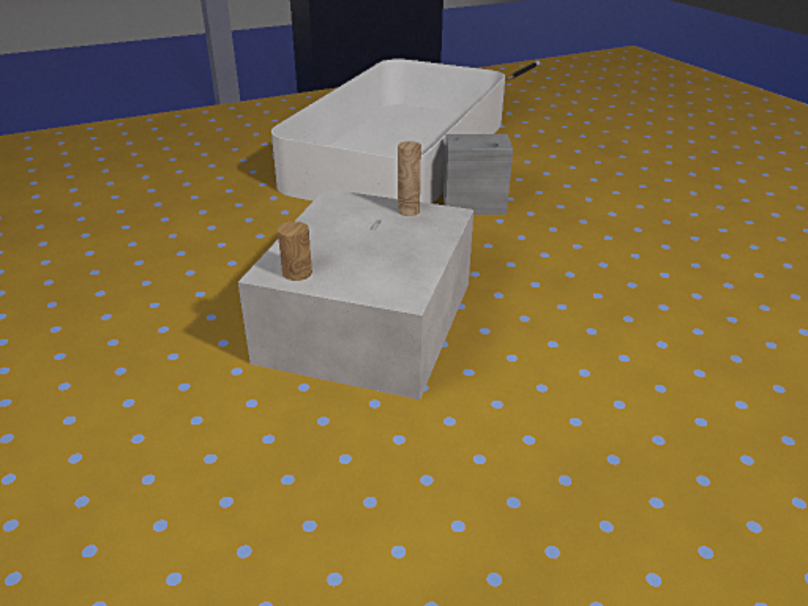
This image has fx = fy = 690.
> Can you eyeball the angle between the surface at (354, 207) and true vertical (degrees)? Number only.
90
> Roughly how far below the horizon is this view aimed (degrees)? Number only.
34
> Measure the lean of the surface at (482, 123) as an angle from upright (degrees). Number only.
0
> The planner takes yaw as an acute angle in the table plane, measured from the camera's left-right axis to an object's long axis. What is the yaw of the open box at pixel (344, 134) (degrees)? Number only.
67
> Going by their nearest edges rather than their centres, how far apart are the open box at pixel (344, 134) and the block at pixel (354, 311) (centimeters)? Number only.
10.7
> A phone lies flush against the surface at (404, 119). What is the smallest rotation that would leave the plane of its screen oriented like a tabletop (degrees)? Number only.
0
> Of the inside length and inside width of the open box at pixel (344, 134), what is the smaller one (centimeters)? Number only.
18.4
